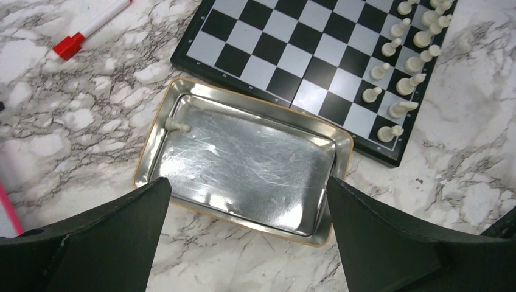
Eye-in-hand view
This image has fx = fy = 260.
Laterally, the chessboard at (289, 52) lies away from the gripper tips by 42 millimeters to the right.
Horizontally, the red-capped marker at (67, 48) is offset from the gripper to the left.
The approach-axis offset between the TCP and the red-capped marker at (67, 48) is 185 millimeters.
Along where the gripper points, the separation between its tips and the chessboard at (289, 52) is 197 millimeters.
Along the gripper's pointing direction, the metal tin at (247, 167) lies ahead of the fingertips by 91 millimeters.
